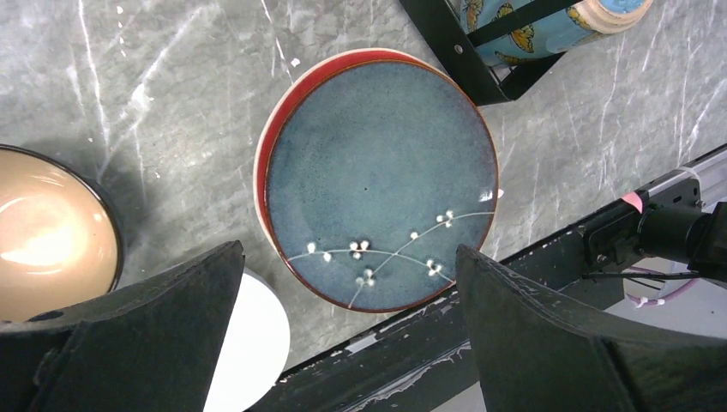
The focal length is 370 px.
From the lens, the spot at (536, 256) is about 0.423 metres away.
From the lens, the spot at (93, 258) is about 0.262 metres away.
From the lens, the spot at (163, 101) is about 0.280 metres away.
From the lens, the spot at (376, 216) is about 0.324 metres away.
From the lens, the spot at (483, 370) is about 0.115 metres away.
